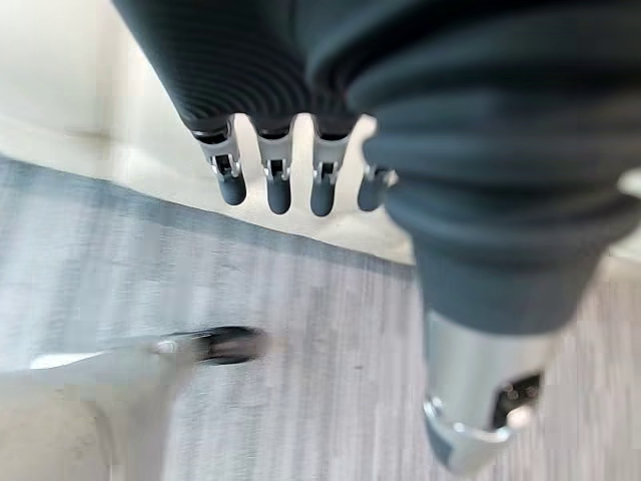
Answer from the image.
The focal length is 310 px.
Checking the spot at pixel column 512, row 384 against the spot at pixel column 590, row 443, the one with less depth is the spot at pixel column 512, row 384.
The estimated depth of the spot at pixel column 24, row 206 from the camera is 49.5 cm.
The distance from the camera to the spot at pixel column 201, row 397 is 59.5 cm.
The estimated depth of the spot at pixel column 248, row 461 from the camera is 62.8 cm.
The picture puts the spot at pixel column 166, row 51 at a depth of 7.1 cm.
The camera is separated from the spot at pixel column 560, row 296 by 6.5 cm.
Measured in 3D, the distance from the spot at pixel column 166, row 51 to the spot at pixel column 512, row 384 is 10.7 cm.
